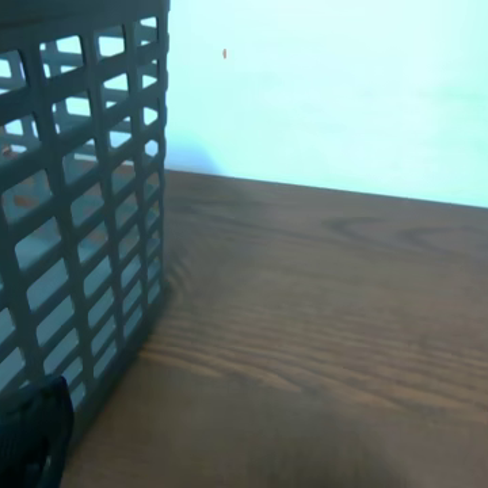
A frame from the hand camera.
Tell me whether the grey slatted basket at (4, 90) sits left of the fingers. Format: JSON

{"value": true}

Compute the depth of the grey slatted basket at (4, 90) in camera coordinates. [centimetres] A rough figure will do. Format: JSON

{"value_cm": 15}

